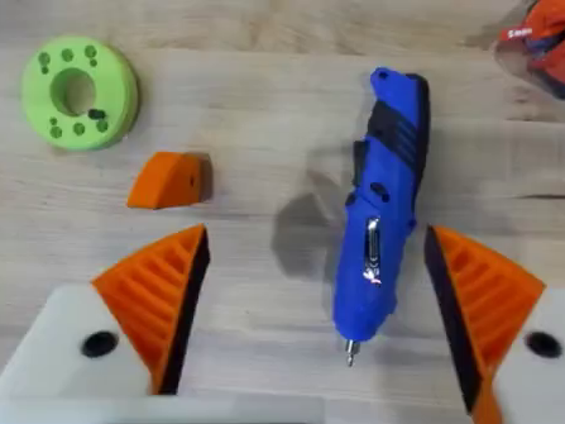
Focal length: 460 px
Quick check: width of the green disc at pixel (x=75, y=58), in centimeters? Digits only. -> 9.0
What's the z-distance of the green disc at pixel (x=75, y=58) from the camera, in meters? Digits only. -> 0.359
